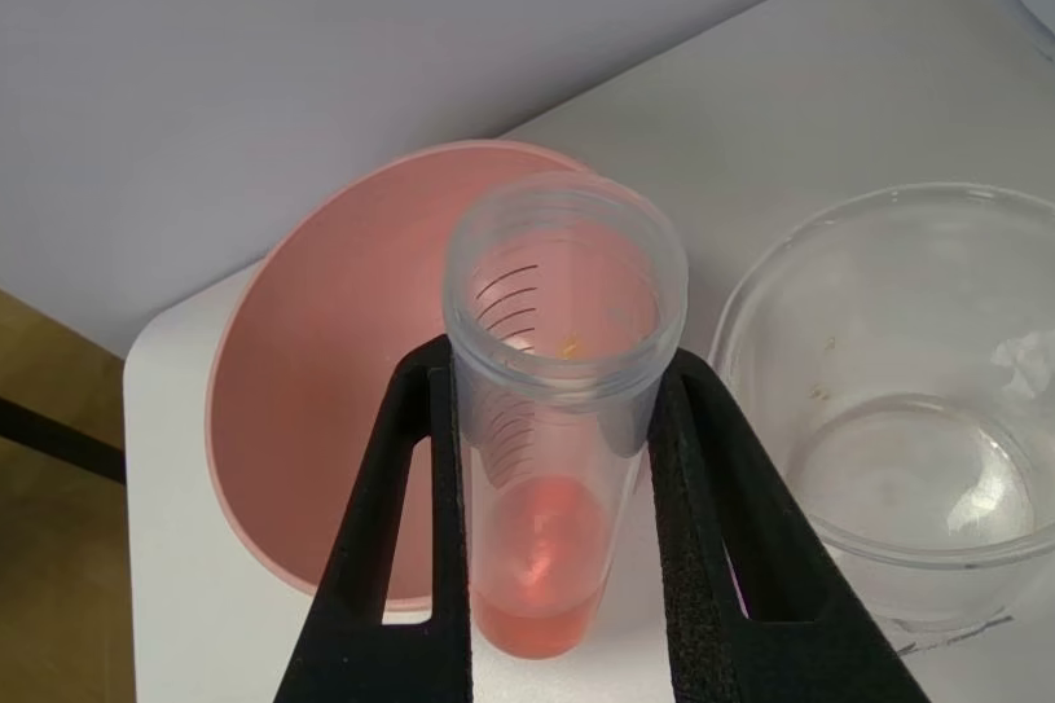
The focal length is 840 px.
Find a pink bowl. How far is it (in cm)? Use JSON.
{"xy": [341, 302], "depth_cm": 30.2}
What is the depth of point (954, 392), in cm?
25.1
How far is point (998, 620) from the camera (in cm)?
22.8
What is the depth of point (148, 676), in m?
0.330
